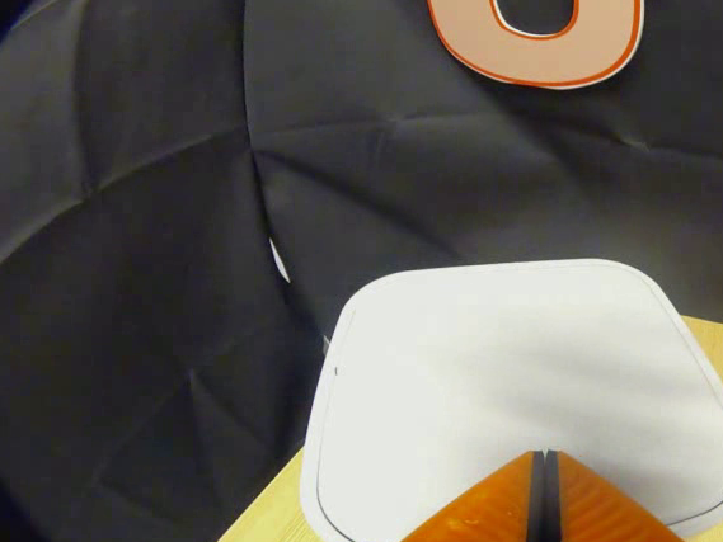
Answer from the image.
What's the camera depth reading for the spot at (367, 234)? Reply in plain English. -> I'd say 76.4 centimetres.
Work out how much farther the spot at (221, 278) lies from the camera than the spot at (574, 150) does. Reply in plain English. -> Looks like 32.9 centimetres.
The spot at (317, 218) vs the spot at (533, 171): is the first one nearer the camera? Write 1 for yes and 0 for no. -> 0
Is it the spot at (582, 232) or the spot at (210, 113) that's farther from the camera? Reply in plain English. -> the spot at (210, 113)
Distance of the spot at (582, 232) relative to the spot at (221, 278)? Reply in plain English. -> It's about 64.1 centimetres.
